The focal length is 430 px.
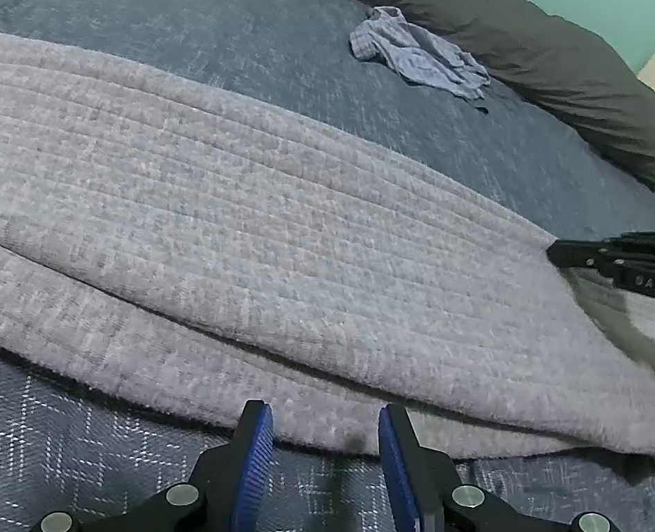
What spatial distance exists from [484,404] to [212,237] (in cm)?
13.1

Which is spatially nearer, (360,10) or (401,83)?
(401,83)

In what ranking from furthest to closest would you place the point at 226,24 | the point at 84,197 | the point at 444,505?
the point at 226,24 > the point at 84,197 > the point at 444,505

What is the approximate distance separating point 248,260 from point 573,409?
18.5 cm

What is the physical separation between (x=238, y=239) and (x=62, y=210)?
6.7 centimetres

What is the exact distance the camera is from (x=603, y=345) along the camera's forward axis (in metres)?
0.267

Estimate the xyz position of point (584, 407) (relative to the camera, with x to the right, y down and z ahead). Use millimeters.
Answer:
(147, 78, 204)

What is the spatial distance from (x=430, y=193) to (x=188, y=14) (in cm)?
26.3

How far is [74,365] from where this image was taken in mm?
108

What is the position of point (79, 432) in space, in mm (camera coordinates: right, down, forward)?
(-78, 51, 111)

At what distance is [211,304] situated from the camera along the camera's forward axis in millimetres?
134

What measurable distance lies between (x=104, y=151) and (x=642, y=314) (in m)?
0.447

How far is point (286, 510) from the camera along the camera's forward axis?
0.432 feet

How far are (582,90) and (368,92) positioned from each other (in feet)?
2.219

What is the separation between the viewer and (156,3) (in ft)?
1.020

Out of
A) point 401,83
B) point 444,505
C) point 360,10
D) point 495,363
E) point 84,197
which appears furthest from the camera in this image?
point 360,10

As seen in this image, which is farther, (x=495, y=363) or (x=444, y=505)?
(x=495, y=363)

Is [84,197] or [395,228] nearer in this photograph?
[84,197]

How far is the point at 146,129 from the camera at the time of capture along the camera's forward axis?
0.173 meters

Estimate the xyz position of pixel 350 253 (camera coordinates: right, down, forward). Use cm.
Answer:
(1.0, -0.5, 19.2)

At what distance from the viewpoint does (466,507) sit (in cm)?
7.1

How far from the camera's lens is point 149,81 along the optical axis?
0.189m

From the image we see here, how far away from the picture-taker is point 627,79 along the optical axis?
0.800m
